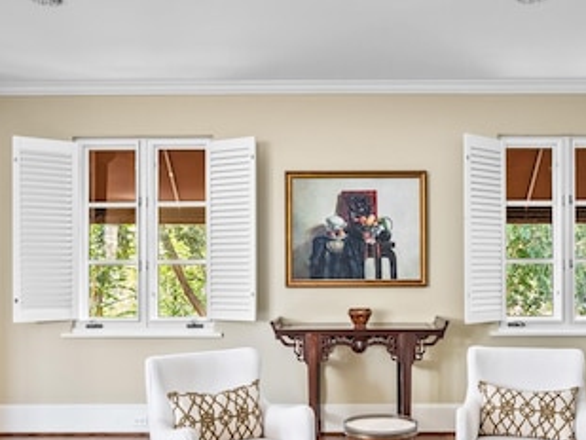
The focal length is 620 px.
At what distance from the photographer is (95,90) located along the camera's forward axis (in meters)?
4.91

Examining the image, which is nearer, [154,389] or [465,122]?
[154,389]

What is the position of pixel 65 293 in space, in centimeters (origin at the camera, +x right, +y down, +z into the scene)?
(-167, 55, 476)

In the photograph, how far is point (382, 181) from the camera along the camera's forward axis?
4671 millimetres

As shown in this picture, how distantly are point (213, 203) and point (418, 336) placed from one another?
179cm

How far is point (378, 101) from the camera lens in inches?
186

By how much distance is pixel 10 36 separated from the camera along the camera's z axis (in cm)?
402

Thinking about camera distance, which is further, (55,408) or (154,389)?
(55,408)

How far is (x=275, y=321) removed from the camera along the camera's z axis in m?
4.40

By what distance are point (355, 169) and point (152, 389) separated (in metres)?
2.37

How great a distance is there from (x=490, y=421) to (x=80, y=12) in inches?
123

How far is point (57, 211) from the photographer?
15.8ft

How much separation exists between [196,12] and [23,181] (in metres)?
2.04

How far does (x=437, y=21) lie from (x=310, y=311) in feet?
7.29

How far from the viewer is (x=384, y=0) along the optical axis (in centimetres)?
333

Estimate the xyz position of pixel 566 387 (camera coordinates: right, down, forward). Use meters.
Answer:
(1.44, 0.88, 3.10)

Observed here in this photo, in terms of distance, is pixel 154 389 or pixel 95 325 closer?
pixel 154 389

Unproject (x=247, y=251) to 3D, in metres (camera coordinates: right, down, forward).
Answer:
(-0.32, 0.24, 4.59)

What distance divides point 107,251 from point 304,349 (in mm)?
1729

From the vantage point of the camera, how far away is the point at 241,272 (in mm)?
4593

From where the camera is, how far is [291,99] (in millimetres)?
4808
